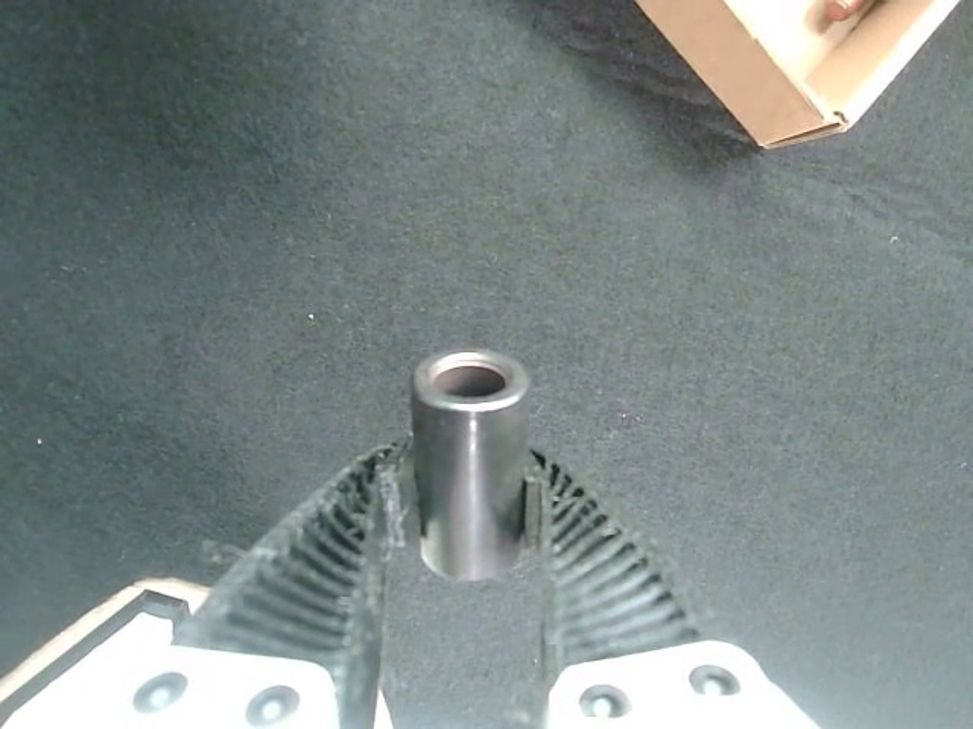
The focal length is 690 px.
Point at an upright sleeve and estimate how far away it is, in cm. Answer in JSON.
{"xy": [473, 433], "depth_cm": 11.3}
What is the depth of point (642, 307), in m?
0.241
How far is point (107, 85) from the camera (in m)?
0.201
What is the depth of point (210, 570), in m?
0.220
